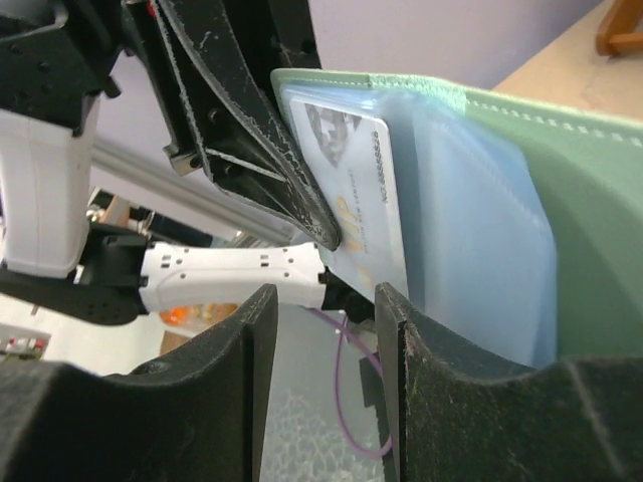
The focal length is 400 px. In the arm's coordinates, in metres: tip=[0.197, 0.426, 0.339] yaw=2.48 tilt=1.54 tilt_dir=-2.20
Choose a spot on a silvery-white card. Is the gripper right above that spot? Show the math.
Silvery-white card: pixel (345, 146)
Spot straight below the gripper: (614, 418)
Error right in the image ≈ 0.037 m, after correcting for the viewing angle (in raw pixels, the point is left of the landing spot)
Error up in the image ≈ 0.031 m
Image right, in the arm's axes = (cos(yaw), sin(yaw)) = (cos(2.48), sin(2.48)) = (-0.789, 0.614)
Image up, in the arm's axes = (-sin(yaw), cos(yaw)) = (-0.614, -0.789)
Move = error right × image right + error up × image up = 0.037 × (-0.789, 0.614) + 0.031 × (-0.614, -0.789) = (-0.048, -0.002) m
Goal = tip + move = (0.197, 0.426) + (-0.048, -0.002) = (0.149, 0.424) m
Distance to move = √((-0.048)² + (-0.002)²) = 0.048 m
Lined up (within 0.02 m)? 0.048 ≥ 0.02, so no
